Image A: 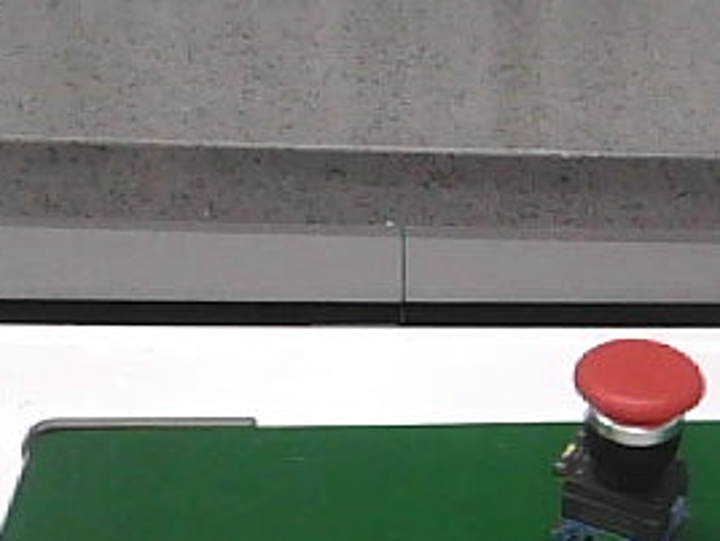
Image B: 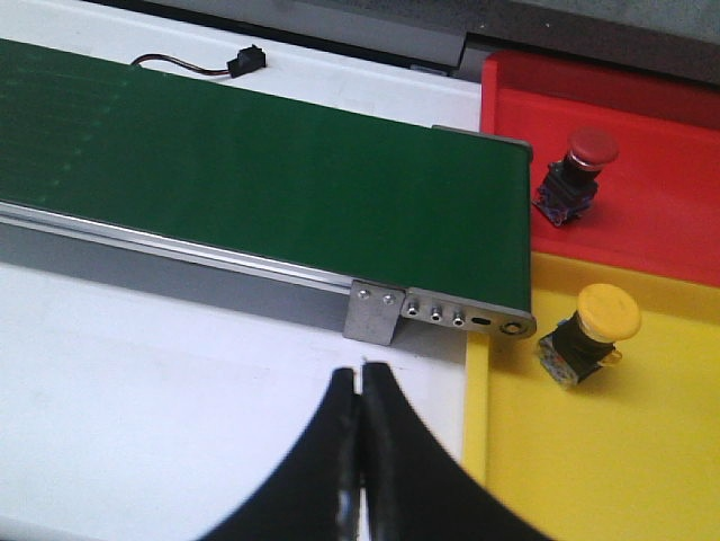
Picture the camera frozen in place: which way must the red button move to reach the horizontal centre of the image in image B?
Left.
